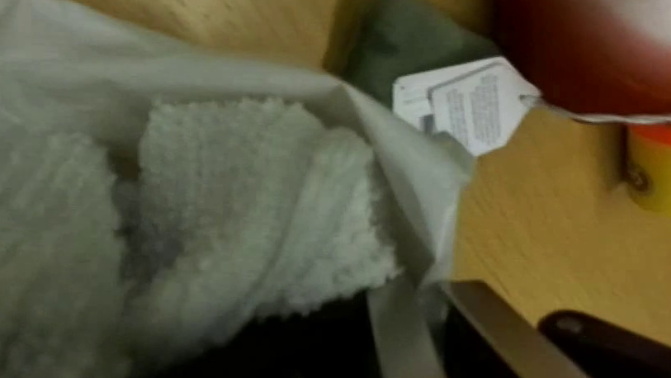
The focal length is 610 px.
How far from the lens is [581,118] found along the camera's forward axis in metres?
0.206

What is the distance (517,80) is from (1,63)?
15.5 cm

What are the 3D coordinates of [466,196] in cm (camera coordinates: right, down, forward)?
(5.4, 0.3, 25.5)

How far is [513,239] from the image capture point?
28.4 centimetres

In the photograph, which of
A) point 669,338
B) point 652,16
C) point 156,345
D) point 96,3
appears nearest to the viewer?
point 156,345

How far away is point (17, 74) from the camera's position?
0.136 m

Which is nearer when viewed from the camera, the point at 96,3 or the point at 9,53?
the point at 9,53

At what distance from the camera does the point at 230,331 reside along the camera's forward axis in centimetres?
10.7

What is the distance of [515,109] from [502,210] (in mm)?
69

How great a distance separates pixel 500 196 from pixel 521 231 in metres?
0.028

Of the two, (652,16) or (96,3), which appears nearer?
(96,3)

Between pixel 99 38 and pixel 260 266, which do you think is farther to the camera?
pixel 99 38

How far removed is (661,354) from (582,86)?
10.2 cm

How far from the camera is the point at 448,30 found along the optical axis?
7.93 inches

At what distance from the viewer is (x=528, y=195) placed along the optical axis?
0.278 metres

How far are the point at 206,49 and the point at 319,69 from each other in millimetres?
40

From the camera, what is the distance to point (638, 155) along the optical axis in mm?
283

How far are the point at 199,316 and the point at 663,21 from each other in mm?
156

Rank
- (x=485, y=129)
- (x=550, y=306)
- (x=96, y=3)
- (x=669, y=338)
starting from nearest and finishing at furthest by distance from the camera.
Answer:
(x=96, y=3)
(x=485, y=129)
(x=550, y=306)
(x=669, y=338)

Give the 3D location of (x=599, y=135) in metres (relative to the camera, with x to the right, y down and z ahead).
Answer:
(0.121, -0.024, 0.291)

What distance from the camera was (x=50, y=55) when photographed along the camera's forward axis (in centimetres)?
13.8

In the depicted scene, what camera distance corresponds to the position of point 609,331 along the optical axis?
0.410ft

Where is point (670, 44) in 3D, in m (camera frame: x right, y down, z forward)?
(0.095, -0.041, 0.183)
